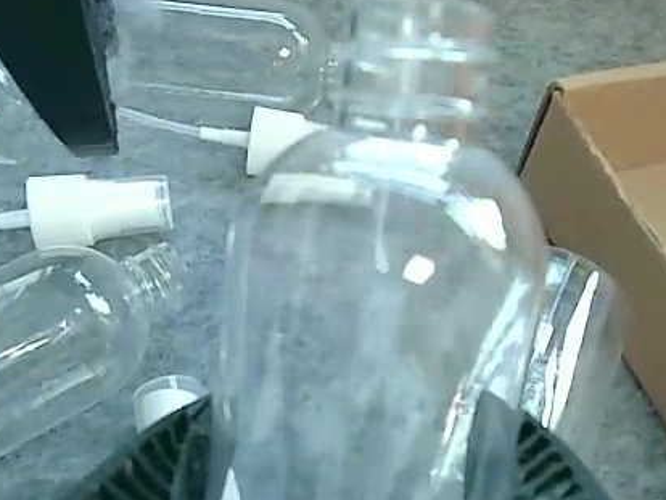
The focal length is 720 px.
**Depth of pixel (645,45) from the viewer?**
Around 31.8 cm.

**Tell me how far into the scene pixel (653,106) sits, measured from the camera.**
Around 24.1 cm.

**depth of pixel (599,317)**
Around 17.7 cm.

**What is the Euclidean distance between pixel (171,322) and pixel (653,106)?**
Around 16.8 cm.

